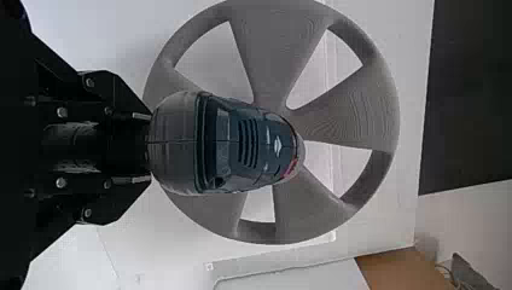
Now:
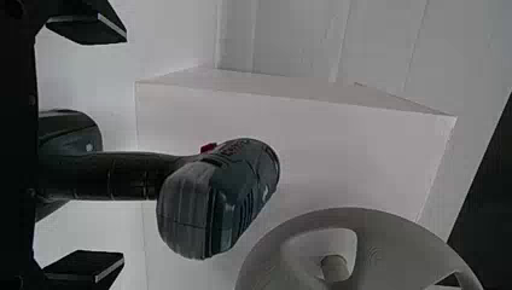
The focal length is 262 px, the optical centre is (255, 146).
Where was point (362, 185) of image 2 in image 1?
hidden
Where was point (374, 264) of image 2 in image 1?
[251, 39]
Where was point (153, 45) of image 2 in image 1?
out of view
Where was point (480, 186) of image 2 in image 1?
[437, 78]
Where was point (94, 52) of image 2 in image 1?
out of view
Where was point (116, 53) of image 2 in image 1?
out of view
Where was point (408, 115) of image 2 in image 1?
out of view
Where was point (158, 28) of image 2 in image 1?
out of view
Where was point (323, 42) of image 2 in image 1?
out of view
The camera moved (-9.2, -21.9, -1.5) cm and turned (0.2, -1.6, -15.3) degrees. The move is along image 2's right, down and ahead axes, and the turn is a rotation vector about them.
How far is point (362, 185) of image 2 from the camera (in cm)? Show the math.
Match in image 1: hidden, so can't triangulate
Depth ≈ 35.8 cm
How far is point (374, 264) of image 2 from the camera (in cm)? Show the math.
Match in image 1: (251, 39)
Lens distortion: small
With the camera's turn undone = (251, 39) rotated by (-0.2, 1.6, 15.3) degrees = (286, 44)
Parallax in y = 44 - 264 = -220 px
Pixels from centre = 44 - 146 = -102 px
Depth = (focal length · move down - pixels from centre · move ahead) / parallax = (262 · (-21.9) - (-102) · (-1.5)) / (-220) = (-5737.8 - 153) / (-220) = -5890.8 / (-220) = 26.8 cm
